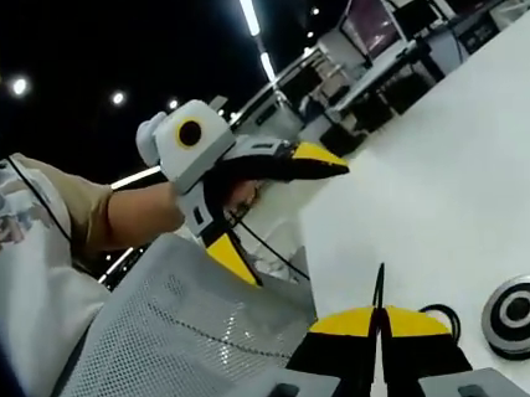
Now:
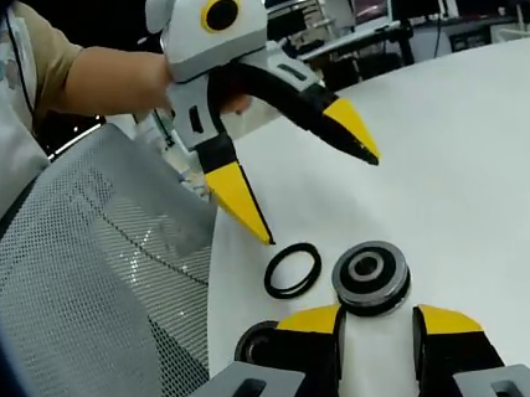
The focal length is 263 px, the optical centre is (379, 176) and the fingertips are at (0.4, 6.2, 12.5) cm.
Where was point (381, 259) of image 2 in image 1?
out of view
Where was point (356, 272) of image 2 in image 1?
[509, 317]
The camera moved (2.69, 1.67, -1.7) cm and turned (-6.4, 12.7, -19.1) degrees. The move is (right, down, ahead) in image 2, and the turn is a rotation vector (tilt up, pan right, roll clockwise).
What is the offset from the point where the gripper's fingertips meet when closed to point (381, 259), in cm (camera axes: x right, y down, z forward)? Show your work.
Same point in image 1: out of view, so can't triangulate
Estimated depth ≈ 13.5 cm
Right of the camera ≈ 0.1 cm
Down from the camera ≈ 4.5 cm
From the fingertips = (right, down, depth) − fingertips = (0.1, 4.5, 13.5) − (0.4, 6.2, 12.5) = (-0.3, -1.7, 1.0) cm
Is that point where the fingertips would close? maybe
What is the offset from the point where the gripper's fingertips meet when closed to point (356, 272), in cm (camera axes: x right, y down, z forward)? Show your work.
Same point in image 1: (509, 317)
Lens distortion: too large to triangulate
Estimated depth ≈ 13.3 cm
Right of the camera ≈ -1.2 cm
Down from the camera ≈ 5.1 cm
From the fingertips = (right, down, depth) − fingertips = (-1.2, 5.1, 13.3) − (0.4, 6.2, 12.5) = (-1.6, -1.1, 0.8) cm
Is that point where the fingertips would close? maybe
